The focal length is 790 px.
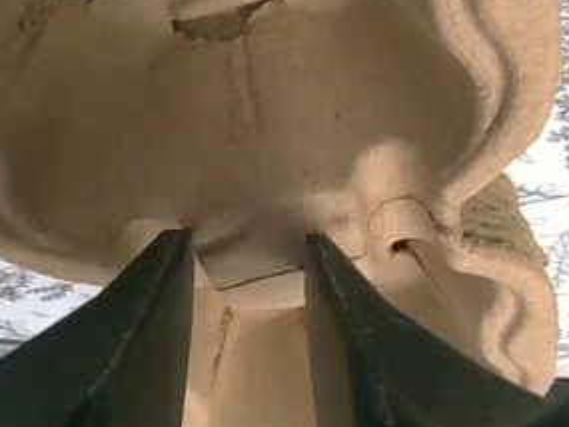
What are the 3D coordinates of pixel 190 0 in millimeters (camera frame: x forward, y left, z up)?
(152, 19, 42)

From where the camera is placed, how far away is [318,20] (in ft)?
0.49

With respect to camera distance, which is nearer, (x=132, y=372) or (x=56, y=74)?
(x=132, y=372)

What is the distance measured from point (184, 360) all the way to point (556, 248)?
0.20 m

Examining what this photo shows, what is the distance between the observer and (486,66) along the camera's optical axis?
11.0cm

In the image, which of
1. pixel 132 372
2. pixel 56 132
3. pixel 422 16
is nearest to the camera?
pixel 132 372

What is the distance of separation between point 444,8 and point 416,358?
1.80 inches

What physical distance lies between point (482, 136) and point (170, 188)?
0.189ft

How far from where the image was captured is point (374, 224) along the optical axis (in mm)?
149

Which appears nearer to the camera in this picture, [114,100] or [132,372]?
[132,372]

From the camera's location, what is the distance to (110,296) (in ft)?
0.35

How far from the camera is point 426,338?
0.10 meters

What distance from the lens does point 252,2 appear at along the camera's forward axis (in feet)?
0.50

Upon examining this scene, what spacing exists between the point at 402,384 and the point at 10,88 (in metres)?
0.08

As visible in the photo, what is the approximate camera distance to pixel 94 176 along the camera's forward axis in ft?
0.47

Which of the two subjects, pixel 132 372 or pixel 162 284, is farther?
pixel 162 284

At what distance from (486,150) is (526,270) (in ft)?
0.15

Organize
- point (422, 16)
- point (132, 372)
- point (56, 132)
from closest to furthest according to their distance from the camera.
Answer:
point (132, 372) < point (422, 16) < point (56, 132)

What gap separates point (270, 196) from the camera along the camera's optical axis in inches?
5.57

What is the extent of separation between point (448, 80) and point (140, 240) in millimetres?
62

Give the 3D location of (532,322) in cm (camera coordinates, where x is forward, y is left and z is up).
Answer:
(17.4, -5.4, -2.3)

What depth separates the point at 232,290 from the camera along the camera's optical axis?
0.507 feet

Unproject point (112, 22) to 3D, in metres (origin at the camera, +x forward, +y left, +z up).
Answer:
(0.151, 0.034, 0.038)
